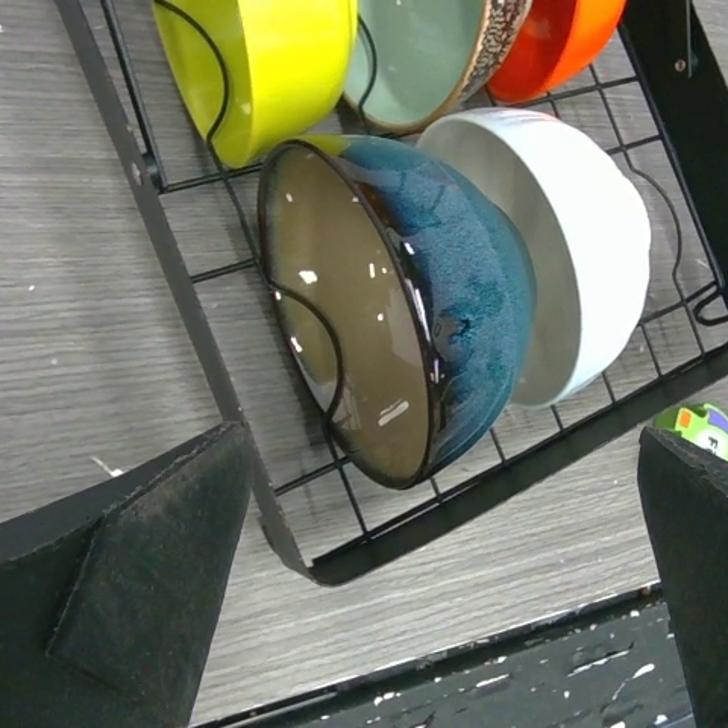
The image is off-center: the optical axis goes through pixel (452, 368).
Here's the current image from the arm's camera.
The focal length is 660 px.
Operator: What are the coordinates, in cm, of the green toy in a camera-centered frame with axes x right, y down, z forward?
Robot: (13.7, 3.1, 36.0)
